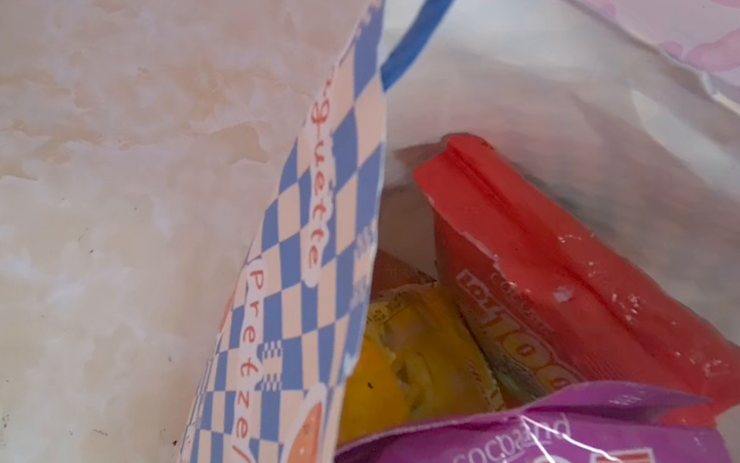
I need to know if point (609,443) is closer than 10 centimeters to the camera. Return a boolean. false
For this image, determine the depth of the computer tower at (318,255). not in the image
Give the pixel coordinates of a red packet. (570,285)
